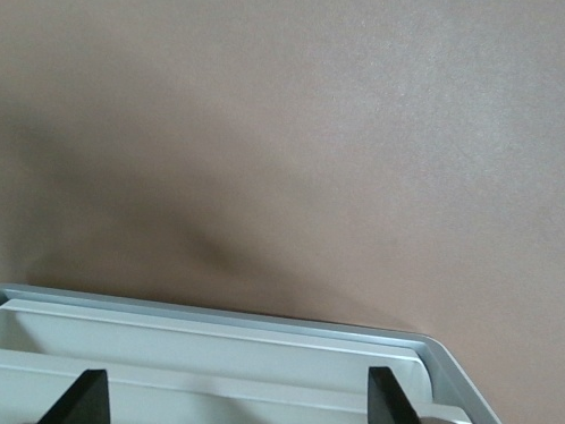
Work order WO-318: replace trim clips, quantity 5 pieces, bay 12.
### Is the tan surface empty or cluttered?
The tan surface is empty, with only a shadow on it.

### Please report the distance between the lens and pixel x=23, y=214. Measure in cm.
26.8 centimetres

### Estimate the camera's range to pixel x=397, y=254. Measure in cm.
26.8 centimetres

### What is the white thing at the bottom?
It is a white piece with stepped ledges and a grey rim with a rounded corner.

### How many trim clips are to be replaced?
The work order calls for 5 pieces.

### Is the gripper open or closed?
It is open.

### Camera-to-stepped white drawer ledges at pixel x=209, y=359 range (cm)?
25.7 centimetres

